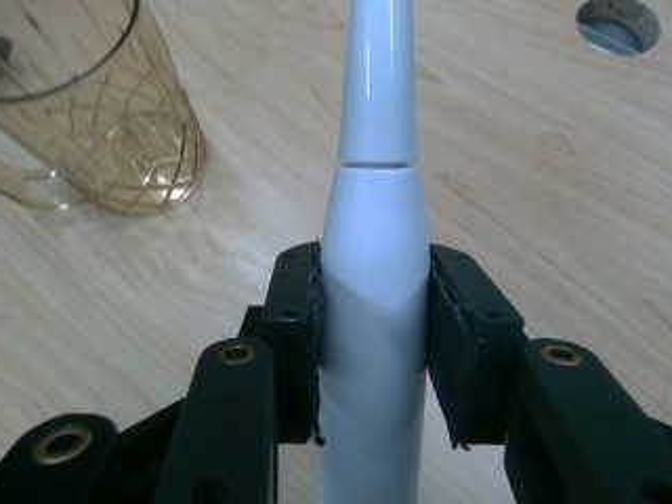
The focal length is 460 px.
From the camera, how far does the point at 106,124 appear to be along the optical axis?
174 mm

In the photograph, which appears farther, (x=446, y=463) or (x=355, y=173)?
(x=446, y=463)

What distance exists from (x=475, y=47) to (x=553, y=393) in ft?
0.877

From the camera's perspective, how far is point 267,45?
28.4 centimetres

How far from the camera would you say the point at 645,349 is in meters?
0.214

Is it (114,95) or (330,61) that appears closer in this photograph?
(114,95)

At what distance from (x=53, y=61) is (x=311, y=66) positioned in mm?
137

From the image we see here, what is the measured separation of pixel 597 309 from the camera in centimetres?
22.1

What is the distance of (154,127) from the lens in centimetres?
19.8

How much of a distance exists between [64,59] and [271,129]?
10.7 centimetres

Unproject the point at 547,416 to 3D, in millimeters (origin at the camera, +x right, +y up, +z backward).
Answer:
(28, -22, -61)

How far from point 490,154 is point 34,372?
0.846ft

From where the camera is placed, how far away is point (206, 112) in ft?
0.877

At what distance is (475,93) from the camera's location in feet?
0.876

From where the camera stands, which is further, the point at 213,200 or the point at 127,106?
the point at 213,200

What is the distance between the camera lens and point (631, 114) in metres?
0.260

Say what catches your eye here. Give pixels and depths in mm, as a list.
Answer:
- mug (70, 106): 156 mm
- toothbrush (376, 261): 86 mm

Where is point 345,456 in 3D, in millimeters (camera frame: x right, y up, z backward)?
(2, -44, -98)
